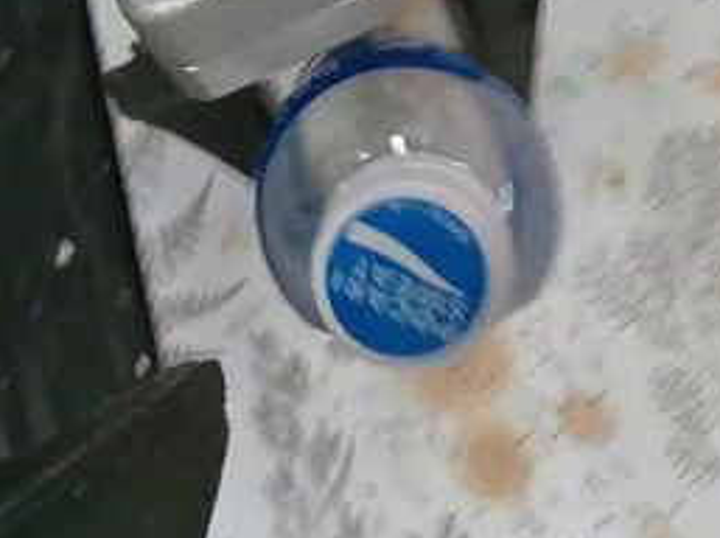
Which is the more faraway one, the spot at 603,292 or the spot at 135,74? Tell me briefly. Farther: the spot at 603,292
Which one is farther, camera-wise: the spot at 236,516 or the spot at 149,446? Tell me briefly. The spot at 236,516, I'd say.
What depth does the camera see the spot at 486,528 at (cm)? Tell me briefly. Roughly 41.0 cm from the viewpoint.
the depth at the spot at 303,295 (cm)? Tell me briefly. It's about 21.4 cm away.
Looking at this photo, what's the depth of the spot at 343,15 (cm)? Tell me briefly. I'd estimate 18.0 cm.
How far off is the spot at 486,528 from the spot at 149,446 (cm)? Tell me briefly. Close to 30.3 cm.
Using depth, how far is the spot at 135,74 from the spot at 343,15 (cm)? Tell me briefly. Looks like 6.8 cm.
